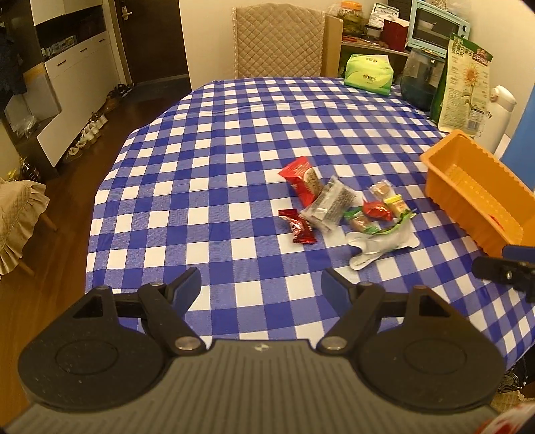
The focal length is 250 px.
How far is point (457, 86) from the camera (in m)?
0.42
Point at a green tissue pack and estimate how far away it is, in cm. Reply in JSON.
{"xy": [368, 72], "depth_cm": 55.9}
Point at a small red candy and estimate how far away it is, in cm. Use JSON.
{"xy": [376, 210], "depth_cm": 30.1}
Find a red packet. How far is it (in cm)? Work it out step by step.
Position in the image: (300, 174)
Endpoints: (290, 163), (316, 197)
Size in the image = sqrt((316 - 290)^2 + (197 - 163)^2) = 43 px
True size ≈ 5.7 cm
Depth = focal length * true size / size in the image = 250 * 5.7 / 43 = 33.1 cm
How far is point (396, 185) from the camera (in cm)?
35.5
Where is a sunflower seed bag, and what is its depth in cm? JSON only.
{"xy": [461, 98], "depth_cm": 43.3}
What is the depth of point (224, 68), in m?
1.29
